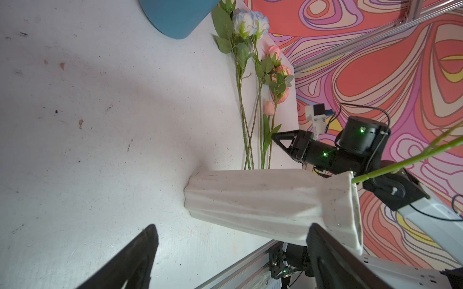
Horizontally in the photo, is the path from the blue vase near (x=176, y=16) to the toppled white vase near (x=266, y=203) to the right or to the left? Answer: Right.
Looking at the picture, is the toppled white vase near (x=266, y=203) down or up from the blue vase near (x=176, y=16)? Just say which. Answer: Down.
